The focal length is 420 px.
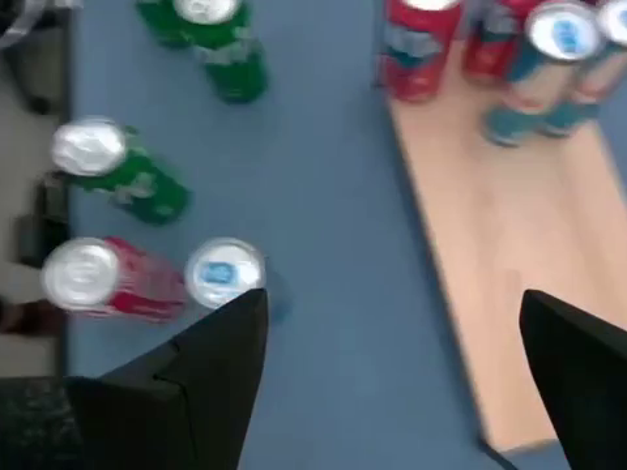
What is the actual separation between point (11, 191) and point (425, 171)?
1.645 metres

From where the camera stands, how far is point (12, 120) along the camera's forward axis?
1.655 m

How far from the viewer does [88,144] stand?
0.353 meters

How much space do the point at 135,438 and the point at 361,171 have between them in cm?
42.0

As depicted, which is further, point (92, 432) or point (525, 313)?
point (525, 313)

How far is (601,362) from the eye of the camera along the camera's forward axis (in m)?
0.067

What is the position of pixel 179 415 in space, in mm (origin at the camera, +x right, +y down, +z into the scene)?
(-20, 28, 67)

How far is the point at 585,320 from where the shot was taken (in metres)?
0.080

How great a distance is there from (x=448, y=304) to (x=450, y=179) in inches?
4.81

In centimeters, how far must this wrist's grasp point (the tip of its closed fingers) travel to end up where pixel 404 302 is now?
31.8

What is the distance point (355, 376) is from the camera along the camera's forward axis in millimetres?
400

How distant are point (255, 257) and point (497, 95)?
0.306m

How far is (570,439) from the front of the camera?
0.077 meters

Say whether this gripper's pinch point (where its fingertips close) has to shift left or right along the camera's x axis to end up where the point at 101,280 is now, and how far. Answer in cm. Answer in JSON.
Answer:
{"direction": "left", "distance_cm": 17.6}

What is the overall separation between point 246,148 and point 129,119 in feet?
0.458

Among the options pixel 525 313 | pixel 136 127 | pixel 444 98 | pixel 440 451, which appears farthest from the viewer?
pixel 136 127

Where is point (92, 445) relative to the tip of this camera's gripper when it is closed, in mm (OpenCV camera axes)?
(-48, 5, -57)

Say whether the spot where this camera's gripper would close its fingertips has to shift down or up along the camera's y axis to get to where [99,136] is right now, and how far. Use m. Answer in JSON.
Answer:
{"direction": "up", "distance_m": 0.097}

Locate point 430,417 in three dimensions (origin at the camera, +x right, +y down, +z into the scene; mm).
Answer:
(109, 170, 382)

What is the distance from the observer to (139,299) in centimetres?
34.7

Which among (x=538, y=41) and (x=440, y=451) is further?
(x=440, y=451)

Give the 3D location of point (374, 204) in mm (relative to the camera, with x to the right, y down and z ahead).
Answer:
(66, -33, 447)

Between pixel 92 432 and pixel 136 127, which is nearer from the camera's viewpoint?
pixel 92 432

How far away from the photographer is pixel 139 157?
1.198ft

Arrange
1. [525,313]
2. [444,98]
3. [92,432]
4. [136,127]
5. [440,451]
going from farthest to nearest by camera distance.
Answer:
[136,127]
[444,98]
[440,451]
[525,313]
[92,432]

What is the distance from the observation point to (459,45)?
1.454ft
